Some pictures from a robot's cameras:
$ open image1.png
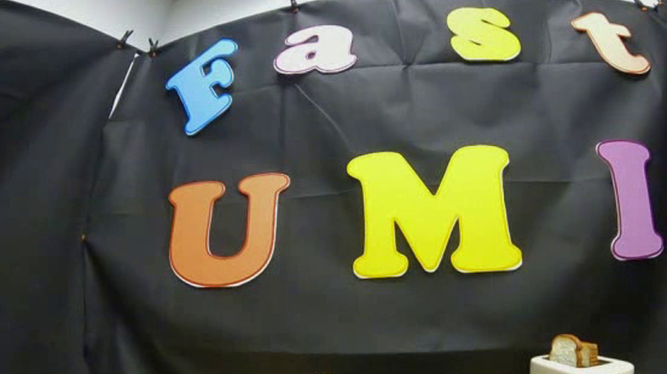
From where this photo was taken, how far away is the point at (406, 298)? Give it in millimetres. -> 693 mm.
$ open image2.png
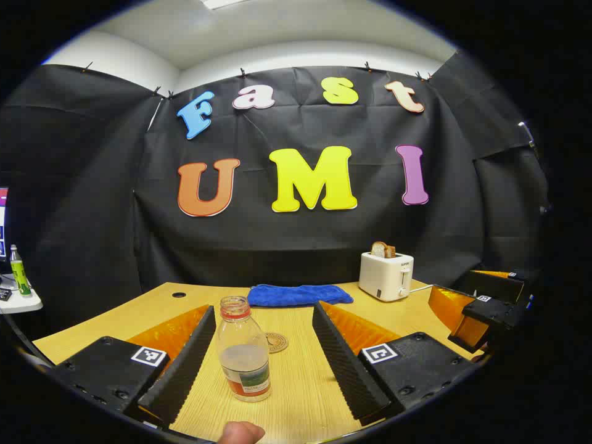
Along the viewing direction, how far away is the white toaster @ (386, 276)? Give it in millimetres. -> 520 mm.
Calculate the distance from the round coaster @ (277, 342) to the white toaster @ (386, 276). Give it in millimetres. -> 364 mm.
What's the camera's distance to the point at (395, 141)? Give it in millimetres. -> 778 mm.
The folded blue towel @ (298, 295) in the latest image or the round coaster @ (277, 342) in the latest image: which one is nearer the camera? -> The round coaster.
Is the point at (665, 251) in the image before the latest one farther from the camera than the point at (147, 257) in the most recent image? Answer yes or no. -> No.
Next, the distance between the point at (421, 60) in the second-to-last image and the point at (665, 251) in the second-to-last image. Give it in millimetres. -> 737 mm.
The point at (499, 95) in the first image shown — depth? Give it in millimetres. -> 827 mm.
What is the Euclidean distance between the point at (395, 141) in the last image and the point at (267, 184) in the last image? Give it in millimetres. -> 648 mm.
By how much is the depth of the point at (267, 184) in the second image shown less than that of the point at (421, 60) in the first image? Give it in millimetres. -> 125 mm.
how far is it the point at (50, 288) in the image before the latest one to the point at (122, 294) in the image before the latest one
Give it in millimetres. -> 191 mm.
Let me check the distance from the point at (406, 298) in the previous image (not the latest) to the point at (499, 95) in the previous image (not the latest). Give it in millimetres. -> 568 mm.
